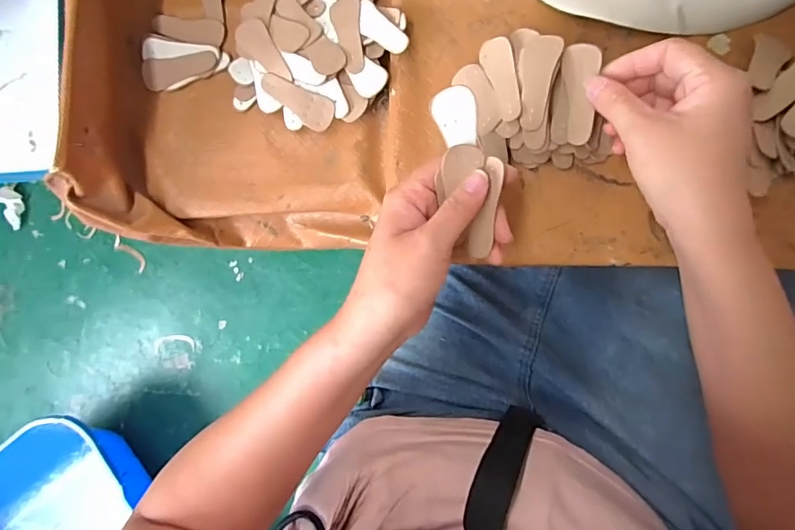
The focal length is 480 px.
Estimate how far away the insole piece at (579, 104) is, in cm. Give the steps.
Opposite edges: (585, 43), (571, 145)
Actual span ≈ 6.4 cm
Span in pixels = √((585 - 571)² + (145 - 43)²) = 103 px
Distance = focal length · actual span / span in pixels = 480 · 6.4 / 103 = 29.8 cm
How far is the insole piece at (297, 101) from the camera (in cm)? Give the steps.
Opposite edges: (261, 85), (334, 117)
Actual span ≈ 5.9 cm
Span in pixels = √((334 - 261)² + (117 - 85)²) = 80 px
Distance = focal length · actual span / span in pixels = 480 · 5.9 / 80 = 35.4 cm
